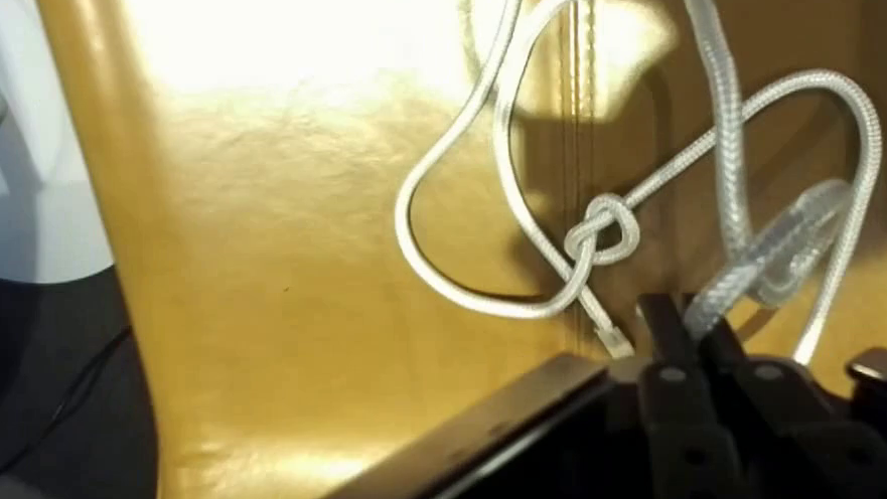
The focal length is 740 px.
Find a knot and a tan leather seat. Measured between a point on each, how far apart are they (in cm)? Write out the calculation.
Knot: at (607, 211), depth ≈ 29.4 cm
Tan leather seat: at (271, 33), depth ≈ 29.1 cm
Offset across the image ≈ 15.0 cm
Depth offset = 29.4 − 29.1 = 0.3 cm
Distance = √(offset across the image² + depth offset²) = √(15.0² + 0.3²) = 15.0 cm
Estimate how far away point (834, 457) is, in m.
0.10
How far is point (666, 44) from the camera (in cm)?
27.3
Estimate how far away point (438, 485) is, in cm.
9.8
